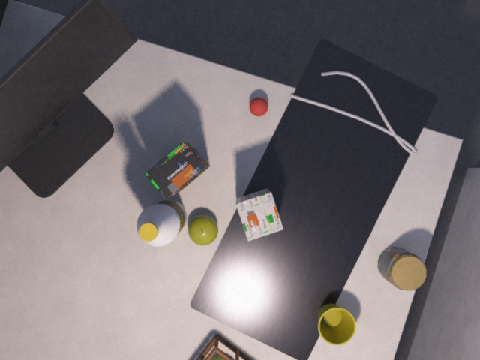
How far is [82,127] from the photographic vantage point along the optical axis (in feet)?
4.306

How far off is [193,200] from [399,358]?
100.6cm

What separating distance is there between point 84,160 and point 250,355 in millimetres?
544

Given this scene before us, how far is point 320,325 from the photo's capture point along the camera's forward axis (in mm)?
1284

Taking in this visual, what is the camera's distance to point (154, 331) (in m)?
1.332

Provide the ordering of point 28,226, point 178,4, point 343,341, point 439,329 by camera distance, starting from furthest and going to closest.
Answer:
point 178,4, point 439,329, point 28,226, point 343,341

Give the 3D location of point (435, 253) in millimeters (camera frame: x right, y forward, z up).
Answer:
(608, 1946, -228)

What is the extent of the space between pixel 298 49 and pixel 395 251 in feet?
2.864

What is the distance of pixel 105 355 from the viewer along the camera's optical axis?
133.3 cm

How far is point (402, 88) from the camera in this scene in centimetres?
132.0

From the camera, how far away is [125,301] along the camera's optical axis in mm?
1331

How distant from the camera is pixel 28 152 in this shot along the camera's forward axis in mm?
1314

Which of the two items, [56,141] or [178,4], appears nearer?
[56,141]

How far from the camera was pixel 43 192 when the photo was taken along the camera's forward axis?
131.6cm

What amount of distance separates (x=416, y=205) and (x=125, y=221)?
0.618 meters

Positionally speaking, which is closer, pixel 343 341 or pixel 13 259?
pixel 343 341

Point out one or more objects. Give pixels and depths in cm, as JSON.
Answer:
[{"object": "bottle", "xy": [161, 223], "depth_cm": 109.1}]

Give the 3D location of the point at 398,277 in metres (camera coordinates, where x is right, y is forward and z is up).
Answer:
(0.308, 1.214, -0.189)
